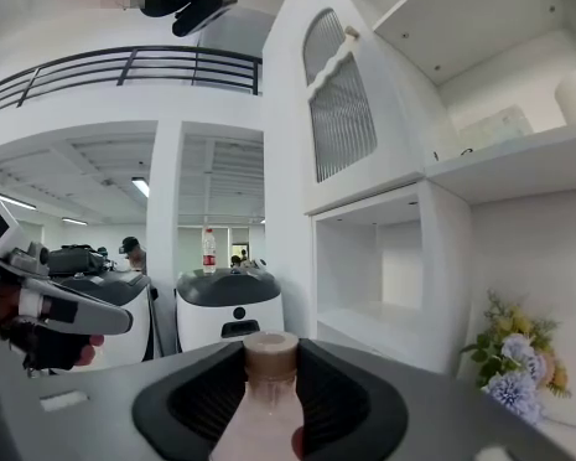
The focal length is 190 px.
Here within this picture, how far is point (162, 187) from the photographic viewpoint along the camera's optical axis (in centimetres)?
125.0

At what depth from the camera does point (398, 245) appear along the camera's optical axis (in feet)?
1.62

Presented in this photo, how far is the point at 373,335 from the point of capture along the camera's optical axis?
11.50 inches

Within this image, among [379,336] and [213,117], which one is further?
[213,117]

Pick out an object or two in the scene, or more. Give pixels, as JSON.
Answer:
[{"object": "pinkish bottle", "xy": [257, 441]}]

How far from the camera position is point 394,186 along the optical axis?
0.842ft

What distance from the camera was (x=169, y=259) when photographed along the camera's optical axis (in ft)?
3.96

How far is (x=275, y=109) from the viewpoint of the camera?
4.514 ft

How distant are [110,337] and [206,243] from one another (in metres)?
0.60

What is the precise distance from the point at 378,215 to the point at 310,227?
0.17m

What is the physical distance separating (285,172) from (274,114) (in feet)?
1.99

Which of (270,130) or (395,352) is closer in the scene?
(395,352)

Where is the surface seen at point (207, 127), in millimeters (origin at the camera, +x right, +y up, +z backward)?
(-699, 937, -1492)

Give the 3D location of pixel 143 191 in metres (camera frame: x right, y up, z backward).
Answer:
(-2.207, 0.653, -2.412)

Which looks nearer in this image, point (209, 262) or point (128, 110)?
point (209, 262)

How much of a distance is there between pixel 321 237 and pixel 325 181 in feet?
0.44

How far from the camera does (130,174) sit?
2.24 meters

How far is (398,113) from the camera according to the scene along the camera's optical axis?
0.23 meters
